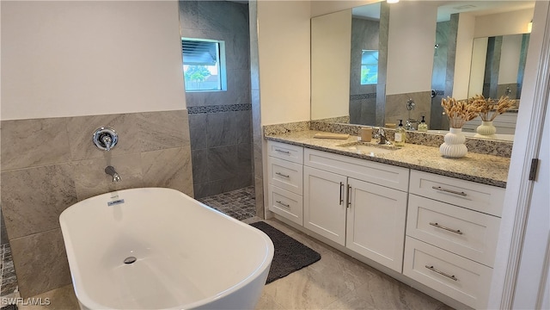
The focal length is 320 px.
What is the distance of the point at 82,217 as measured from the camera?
83.5 inches

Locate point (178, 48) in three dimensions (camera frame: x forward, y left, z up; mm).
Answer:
(2533, 758, 832)

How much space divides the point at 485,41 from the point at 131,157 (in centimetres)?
264

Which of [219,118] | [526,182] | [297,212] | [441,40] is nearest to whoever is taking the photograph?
[526,182]

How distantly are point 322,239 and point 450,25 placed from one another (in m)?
1.93

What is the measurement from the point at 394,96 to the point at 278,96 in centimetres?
106

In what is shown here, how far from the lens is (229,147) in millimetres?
4152

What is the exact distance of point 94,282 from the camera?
6.29 ft

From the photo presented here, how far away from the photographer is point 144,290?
6.69ft

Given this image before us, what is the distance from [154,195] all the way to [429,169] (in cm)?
189

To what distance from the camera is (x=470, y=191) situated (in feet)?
5.66

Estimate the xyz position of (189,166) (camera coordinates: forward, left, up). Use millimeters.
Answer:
(2740, 725, -98)

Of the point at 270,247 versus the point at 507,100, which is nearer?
the point at 270,247

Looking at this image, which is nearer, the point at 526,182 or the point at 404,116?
the point at 526,182

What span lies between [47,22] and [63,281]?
1737mm

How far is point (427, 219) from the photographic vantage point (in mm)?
1939

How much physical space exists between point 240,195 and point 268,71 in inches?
69.1

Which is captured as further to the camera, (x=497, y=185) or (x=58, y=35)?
(x=58, y=35)

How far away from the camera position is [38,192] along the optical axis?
2.13 metres

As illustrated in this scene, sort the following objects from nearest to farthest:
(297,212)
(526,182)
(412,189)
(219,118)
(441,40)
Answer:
1. (526,182)
2. (412,189)
3. (441,40)
4. (297,212)
5. (219,118)

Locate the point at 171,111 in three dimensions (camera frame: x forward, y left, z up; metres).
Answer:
(2.58, 0.83, 0.35)

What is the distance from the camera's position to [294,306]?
205 centimetres

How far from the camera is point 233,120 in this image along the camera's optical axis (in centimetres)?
411
